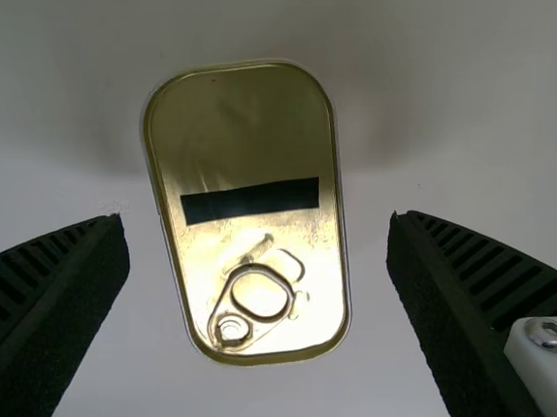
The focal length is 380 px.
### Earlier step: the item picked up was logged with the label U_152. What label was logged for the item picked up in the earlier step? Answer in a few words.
U_152

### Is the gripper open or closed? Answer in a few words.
It is open.

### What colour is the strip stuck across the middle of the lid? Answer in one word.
Black

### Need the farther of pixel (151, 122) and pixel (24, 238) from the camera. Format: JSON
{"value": "pixel (24, 238)"}

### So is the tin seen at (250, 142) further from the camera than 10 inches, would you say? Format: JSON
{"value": false}

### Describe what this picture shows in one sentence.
A gold-coloured tin with a ring pull and a black strip across its lid sits on a pale surface between two dark gripper fingers.

